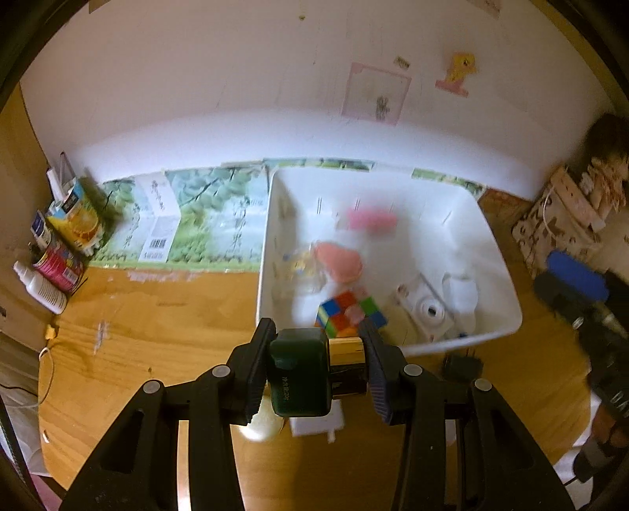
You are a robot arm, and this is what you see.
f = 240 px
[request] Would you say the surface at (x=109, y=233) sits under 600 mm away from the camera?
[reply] yes
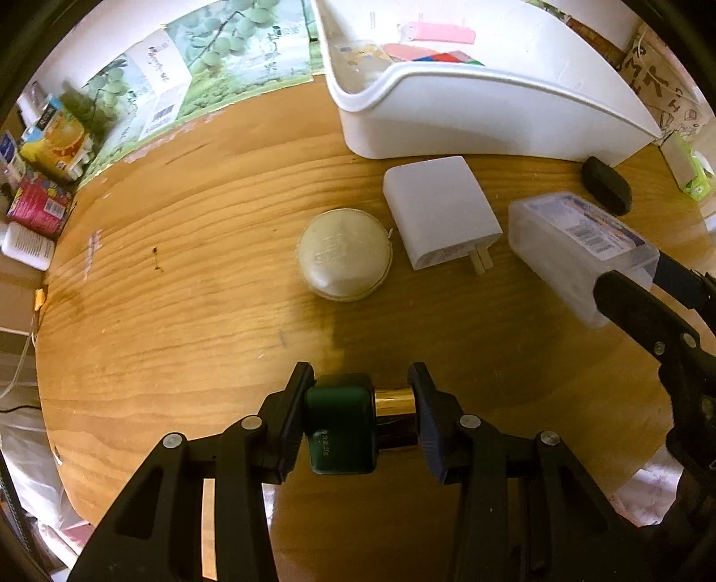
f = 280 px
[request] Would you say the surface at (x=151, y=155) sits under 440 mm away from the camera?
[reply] yes
